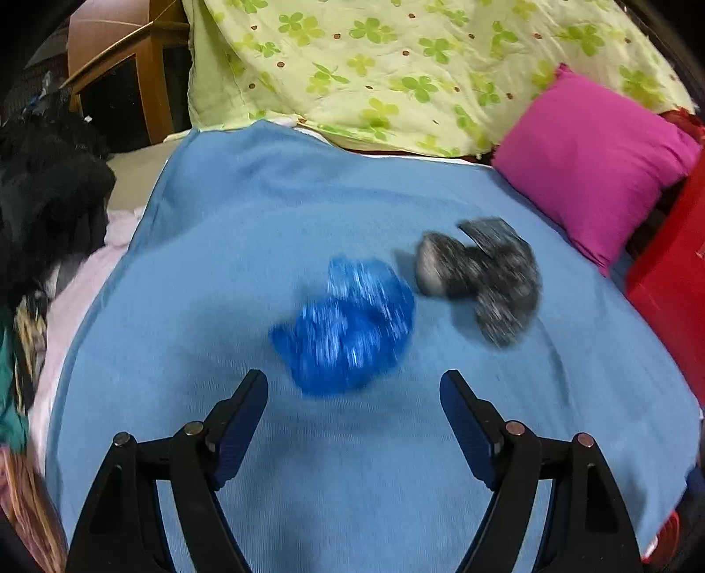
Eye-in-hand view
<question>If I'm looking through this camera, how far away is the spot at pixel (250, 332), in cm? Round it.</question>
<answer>22</answer>
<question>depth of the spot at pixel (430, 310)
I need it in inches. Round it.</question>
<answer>9</answer>
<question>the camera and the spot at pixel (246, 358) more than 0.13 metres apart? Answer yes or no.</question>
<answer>Yes.</answer>
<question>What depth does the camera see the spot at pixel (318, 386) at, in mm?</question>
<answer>164</answer>
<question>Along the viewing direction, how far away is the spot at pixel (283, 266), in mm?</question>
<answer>272</answer>
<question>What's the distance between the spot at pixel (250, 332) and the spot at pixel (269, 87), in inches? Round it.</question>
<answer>25</answer>
